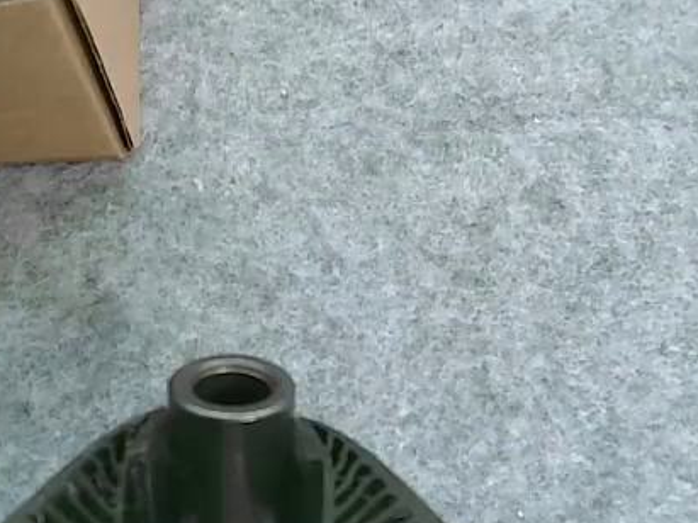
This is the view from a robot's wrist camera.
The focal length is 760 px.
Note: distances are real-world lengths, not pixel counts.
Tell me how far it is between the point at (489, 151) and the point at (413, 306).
approx. 0.048 m

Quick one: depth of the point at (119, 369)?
approx. 0.180 m

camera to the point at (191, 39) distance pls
approx. 0.215 m

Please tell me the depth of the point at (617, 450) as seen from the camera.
approx. 0.177 m

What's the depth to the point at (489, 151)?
approx. 0.204 m

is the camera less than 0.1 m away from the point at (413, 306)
no

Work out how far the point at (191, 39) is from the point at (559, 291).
approx. 0.120 m

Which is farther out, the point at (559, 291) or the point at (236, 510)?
the point at (559, 291)

